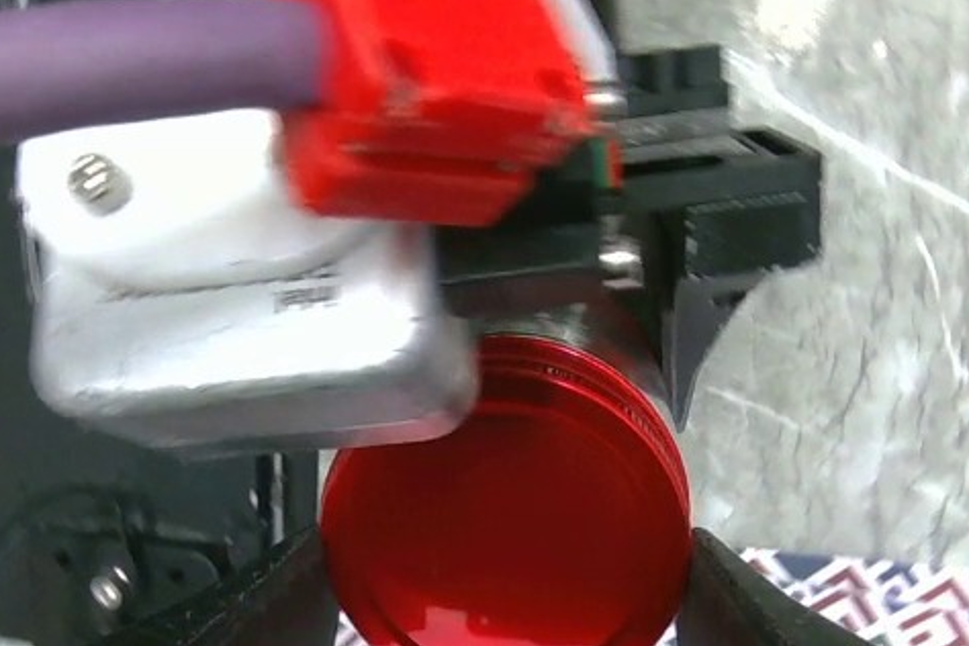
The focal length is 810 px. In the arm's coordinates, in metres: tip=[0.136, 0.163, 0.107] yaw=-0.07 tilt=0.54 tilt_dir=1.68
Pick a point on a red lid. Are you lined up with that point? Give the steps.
Red lid: pixel (510, 552)
Where the gripper would land: (504, 545)
Gap right in the image ~ 0.003 m
Gap up in the image ~ 0.005 m
Image right, in the arm's axes = (cos(yaw), sin(yaw)) = (cos(-0.07), sin(-0.07)) = (0.998, -0.070)
Image up, in the arm's axes = (-sin(yaw), cos(yaw)) = (0.070, 0.998)
Move = gap right * image right + gap up * image up = 0.003 * (0.998, -0.070) + 0.005 * (0.070, 0.998) = (0.003, 0.005) m
Target = tip + move = (0.136, 0.163) + (0.003, 0.005) = (0.139, 0.168) m
Distance to move = sqrt(0.003**2 + 0.005**2) = 0.006 m
Lined up (within 0.02 m)? 0.006 < 0.02, so yes
